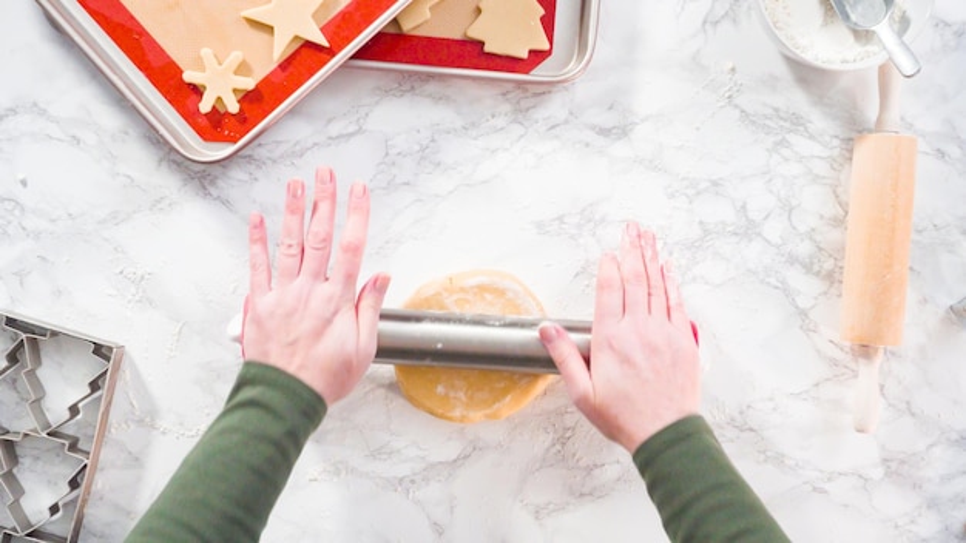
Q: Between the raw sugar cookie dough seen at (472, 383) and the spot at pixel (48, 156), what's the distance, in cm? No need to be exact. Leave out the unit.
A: 42
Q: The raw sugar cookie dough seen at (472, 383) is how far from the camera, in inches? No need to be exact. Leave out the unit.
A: 41
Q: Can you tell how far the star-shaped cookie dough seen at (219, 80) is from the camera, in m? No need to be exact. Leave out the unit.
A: 1.03
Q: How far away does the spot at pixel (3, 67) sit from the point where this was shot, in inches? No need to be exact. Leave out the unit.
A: 42
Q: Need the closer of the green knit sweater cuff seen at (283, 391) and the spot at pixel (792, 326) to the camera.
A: green knit sweater cuff seen at (283, 391)
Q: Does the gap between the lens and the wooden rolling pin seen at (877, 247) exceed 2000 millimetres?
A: no
